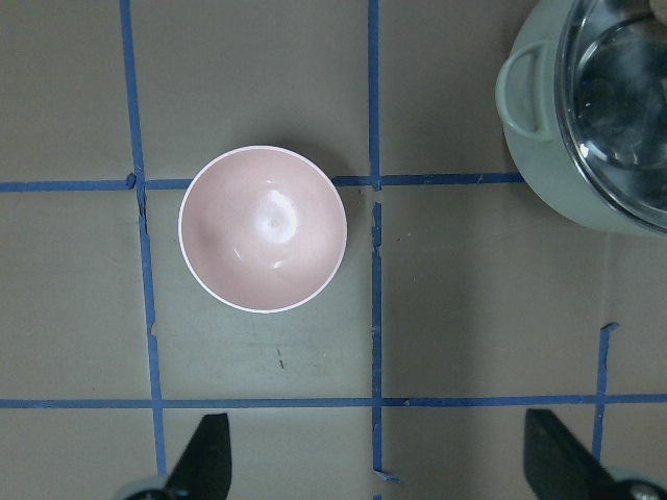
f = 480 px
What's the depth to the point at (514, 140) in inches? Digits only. 17.0
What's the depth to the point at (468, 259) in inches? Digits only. 19.6
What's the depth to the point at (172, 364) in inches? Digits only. 20.6
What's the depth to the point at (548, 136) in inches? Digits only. 14.1
